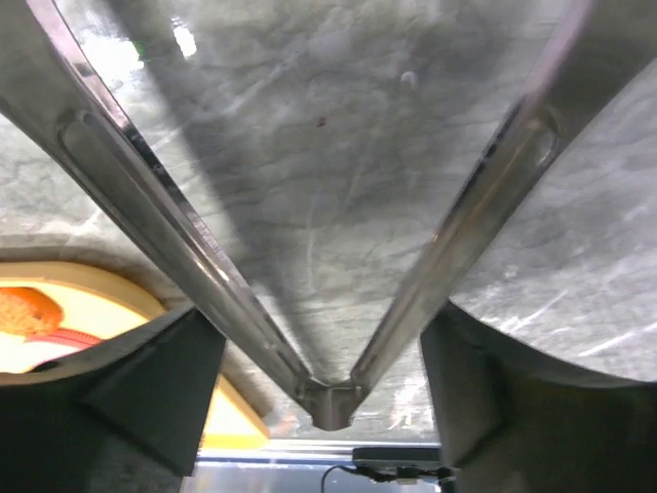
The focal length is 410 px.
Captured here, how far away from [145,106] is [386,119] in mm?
58

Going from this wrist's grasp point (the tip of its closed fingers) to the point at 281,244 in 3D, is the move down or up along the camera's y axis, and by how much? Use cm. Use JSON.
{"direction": "up", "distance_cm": 1.8}

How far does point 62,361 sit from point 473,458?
90mm

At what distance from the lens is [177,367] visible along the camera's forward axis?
10.3 centimetres

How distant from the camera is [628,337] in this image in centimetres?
16.6

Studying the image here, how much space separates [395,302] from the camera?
0.149 meters

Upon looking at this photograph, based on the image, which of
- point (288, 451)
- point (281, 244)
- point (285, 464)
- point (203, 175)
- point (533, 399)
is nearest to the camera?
point (533, 399)

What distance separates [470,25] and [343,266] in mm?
84

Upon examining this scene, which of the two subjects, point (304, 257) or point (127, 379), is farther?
point (304, 257)

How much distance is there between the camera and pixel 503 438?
0.071 m

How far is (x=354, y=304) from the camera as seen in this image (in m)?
0.159

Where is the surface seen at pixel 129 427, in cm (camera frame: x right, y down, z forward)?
(-4.2, 3.7, 8.0)

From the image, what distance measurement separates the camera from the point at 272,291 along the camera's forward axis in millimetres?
155

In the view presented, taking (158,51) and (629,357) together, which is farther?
(629,357)

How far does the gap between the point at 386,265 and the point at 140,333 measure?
7.8cm

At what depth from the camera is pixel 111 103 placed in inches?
3.63

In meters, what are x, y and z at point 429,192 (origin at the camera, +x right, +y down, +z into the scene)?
(0.026, -0.014, 0.112)

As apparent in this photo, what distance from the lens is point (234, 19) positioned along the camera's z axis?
80mm

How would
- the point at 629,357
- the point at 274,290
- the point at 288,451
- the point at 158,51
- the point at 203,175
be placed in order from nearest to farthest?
the point at 158,51
the point at 203,175
the point at 274,290
the point at 629,357
the point at 288,451

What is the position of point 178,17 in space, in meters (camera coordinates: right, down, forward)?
(-0.032, -0.045, 0.080)

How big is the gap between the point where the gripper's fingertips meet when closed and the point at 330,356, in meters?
0.060

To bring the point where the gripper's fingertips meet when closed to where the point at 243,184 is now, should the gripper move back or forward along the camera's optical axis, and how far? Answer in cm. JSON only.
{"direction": "back", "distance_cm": 3.6}

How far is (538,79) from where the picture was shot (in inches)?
3.08

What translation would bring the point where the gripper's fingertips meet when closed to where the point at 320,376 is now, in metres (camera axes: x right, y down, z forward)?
(-0.003, 0.052, 0.067)

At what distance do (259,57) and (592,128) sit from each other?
78 millimetres

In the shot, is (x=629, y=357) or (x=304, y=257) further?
(x=629, y=357)

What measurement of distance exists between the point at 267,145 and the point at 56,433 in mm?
73
